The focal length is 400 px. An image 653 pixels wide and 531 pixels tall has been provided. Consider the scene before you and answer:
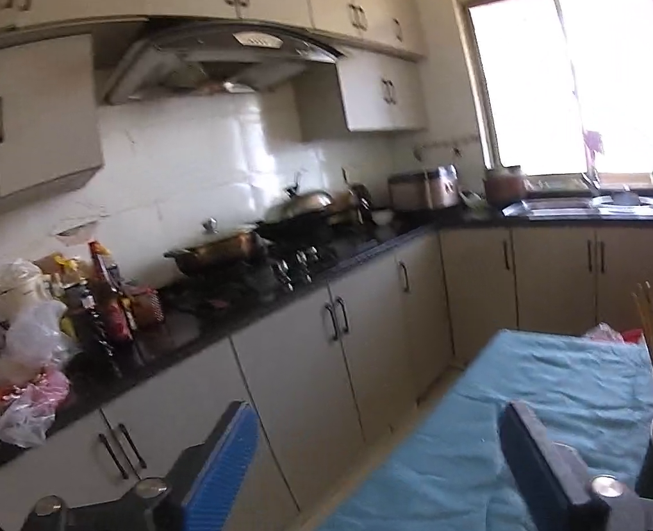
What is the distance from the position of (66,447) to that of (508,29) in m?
2.584

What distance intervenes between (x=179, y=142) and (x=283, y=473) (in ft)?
4.084

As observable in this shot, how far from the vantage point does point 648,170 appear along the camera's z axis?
1.460 m

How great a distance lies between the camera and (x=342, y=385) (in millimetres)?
1303

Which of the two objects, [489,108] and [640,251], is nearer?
[640,251]

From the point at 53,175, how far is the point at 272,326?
744mm

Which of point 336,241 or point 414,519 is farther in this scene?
point 336,241

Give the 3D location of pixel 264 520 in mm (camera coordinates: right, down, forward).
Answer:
(-219, 775, 1027)

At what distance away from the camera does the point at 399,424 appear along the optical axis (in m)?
1.568

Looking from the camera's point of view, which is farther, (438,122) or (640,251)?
(438,122)

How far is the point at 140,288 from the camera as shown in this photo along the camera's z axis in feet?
3.674

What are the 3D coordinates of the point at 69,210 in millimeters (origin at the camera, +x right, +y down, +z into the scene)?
(-878, -205, 1123)

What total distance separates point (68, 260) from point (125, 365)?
30.8 centimetres

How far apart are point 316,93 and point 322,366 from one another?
124.7cm

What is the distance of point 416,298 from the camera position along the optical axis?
162.9cm

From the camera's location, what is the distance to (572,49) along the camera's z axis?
1559 mm

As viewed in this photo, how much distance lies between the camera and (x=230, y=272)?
50.01 inches

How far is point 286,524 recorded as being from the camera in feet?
3.564

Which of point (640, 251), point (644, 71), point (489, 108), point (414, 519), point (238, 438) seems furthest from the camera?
point (489, 108)

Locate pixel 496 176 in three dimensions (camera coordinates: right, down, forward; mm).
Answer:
(836, -462, 1814)

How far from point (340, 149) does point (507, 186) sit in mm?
905

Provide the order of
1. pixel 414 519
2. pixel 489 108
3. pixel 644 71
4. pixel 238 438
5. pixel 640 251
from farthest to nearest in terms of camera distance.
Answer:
pixel 489 108 → pixel 644 71 → pixel 640 251 → pixel 414 519 → pixel 238 438

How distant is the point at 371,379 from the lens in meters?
1.415
